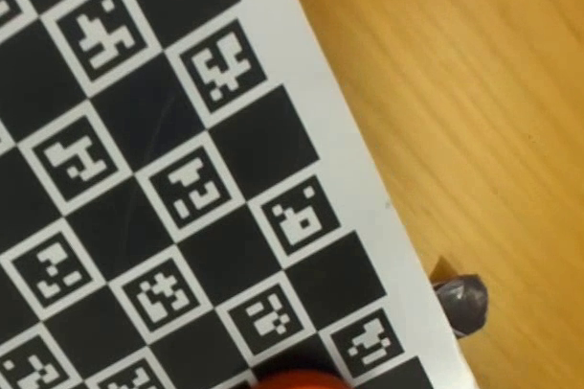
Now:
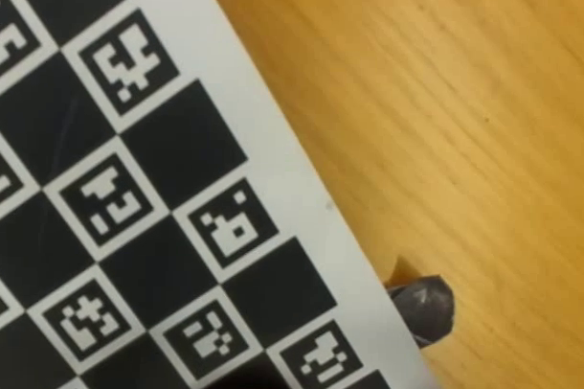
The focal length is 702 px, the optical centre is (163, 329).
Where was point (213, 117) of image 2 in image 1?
[293, 119]
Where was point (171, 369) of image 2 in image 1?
[232, 344]
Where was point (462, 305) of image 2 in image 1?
[494, 303]
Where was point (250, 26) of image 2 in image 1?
[325, 39]
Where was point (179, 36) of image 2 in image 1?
[269, 46]
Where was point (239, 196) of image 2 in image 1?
[309, 192]
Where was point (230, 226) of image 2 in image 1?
[297, 218]
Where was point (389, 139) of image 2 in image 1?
[440, 149]
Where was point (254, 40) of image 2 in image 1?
[327, 52]
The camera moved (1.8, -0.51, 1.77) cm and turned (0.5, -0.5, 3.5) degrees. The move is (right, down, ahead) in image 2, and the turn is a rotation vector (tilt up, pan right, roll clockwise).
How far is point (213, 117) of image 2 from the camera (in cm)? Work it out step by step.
Match in image 1: (293, 119)
Lens distortion: small
Without the rotation = (293, 119) rotated by (-0.5, 0.5, -3.5) degrees = (286, 118)
Shift in x = 286 - 213 = 73 px
Pixels from centre = 286 - 163 = 123 px
Depth = (focal length * move right - pixels from centre * move ahead) / shift = (702 * 1.8 - 123 * 1.77) / 73 = (1263.6 - 217.71) / 73 = 1045.89 / 73 = 14.3 cm
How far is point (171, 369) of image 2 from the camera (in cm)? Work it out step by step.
Match in image 1: (232, 344)
Lens distortion: small
Without the rotation = (232, 344) rotated by (-0.5, 0.5, -3.5) degrees = (239, 346)
Shift in x = 239 - 171 = 68 px
Pixels from centre = 239 - 163 = 76 px
Depth = (focal length * move right - pixels from centre * move ahead) / shift = (702 * 1.8 - 76 * 1.77) / 68 = (1263.6 - 134.52) / 68 = 1129.08 / 68 = 16.6 cm
